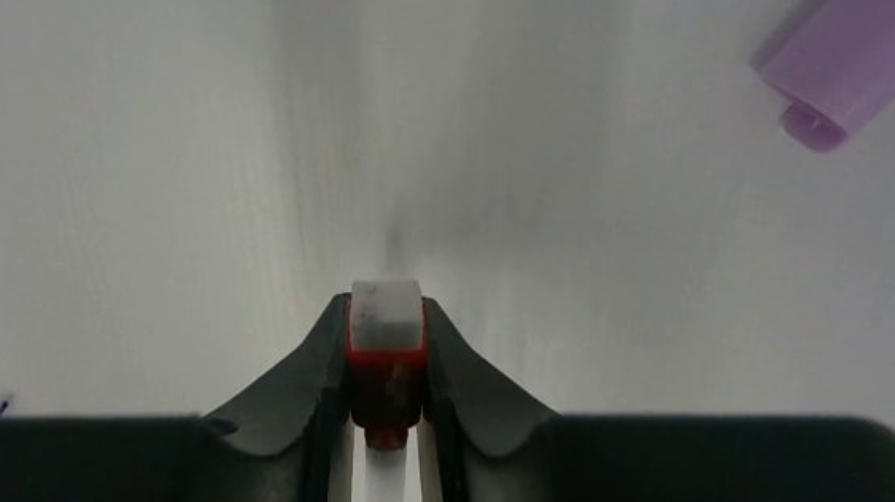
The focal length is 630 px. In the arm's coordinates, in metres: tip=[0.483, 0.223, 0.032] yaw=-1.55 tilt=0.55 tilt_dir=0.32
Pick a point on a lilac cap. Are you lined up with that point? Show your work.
Lilac cap: pixel (833, 69)
Going straight down, the gripper lands at: (399, 271)
Error right in the image ≈ 0.088 m
Error up in the image ≈ 0.056 m
Image right, in the arm's axes = (cos(yaw), sin(yaw)) = (cos(-1.55), sin(-1.55)) = (0.021, -1.000)
Image up, in the arm's axes = (-sin(yaw), cos(yaw)) = (1.000, 0.021)
Move = error right × image right + error up × image up = 0.088 × (0.021, -1.000) + 0.056 × (1.000, 0.021) = (0.058, -0.087) m
New position = tip + move = (0.483, 0.223) + (0.058, -0.087) = (0.541, 0.136) m
Length of the move = √(0.058² + (-0.087)²) = 0.105 m
Lined up (within 0.02 m)? 0.105 ≥ 0.02, so no
